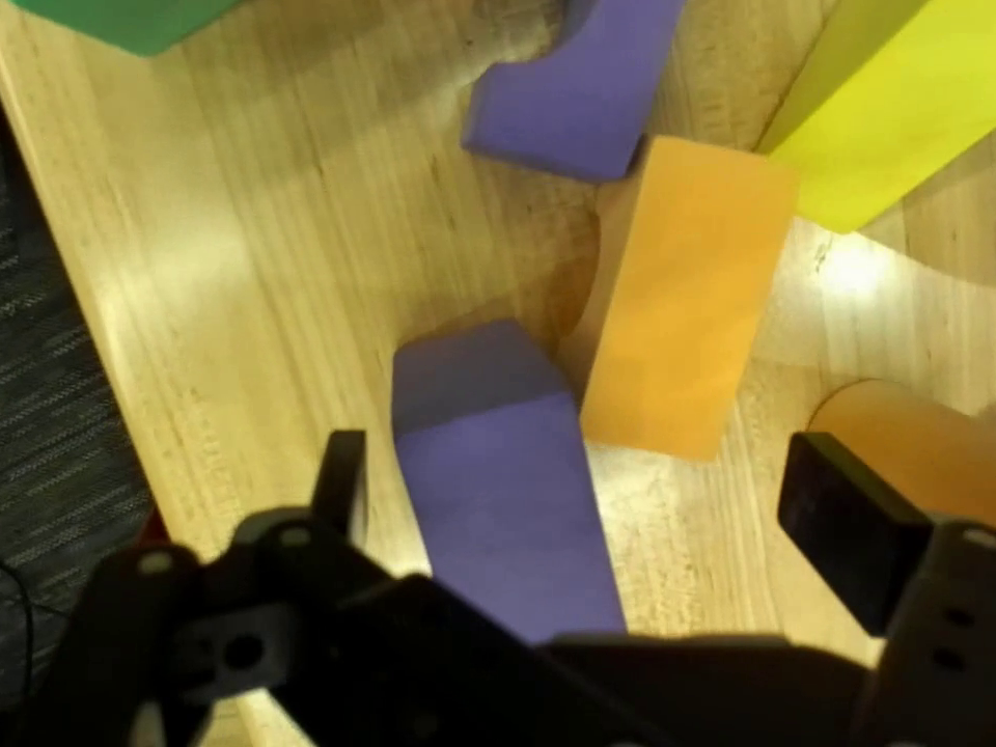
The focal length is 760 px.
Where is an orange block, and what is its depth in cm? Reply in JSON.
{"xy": [690, 301], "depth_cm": 18.8}
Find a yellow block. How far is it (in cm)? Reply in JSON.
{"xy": [903, 114], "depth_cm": 18.5}
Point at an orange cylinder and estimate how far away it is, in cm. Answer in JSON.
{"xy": [933, 457], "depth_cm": 19.5}
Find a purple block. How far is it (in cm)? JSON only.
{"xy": [503, 508], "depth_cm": 15.9}
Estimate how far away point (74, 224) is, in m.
0.212
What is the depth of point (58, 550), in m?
1.219
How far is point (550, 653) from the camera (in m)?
0.091
